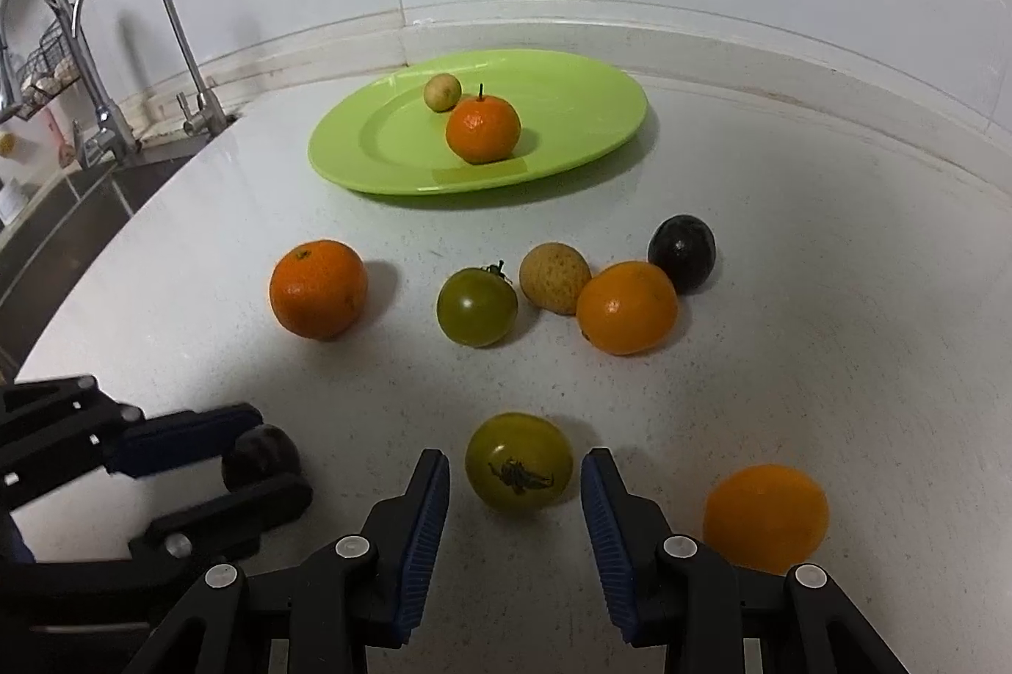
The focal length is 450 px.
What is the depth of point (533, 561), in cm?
11.7
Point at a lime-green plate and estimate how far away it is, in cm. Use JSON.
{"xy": [579, 108], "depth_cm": 26.1}
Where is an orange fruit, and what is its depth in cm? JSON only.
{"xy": [318, 287], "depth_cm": 15.4}
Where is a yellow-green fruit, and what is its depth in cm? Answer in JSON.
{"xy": [554, 274], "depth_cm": 15.7}
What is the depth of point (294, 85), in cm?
41.0
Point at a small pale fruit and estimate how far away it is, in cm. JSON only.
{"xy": [441, 95], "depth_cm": 26.8}
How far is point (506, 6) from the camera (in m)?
0.315
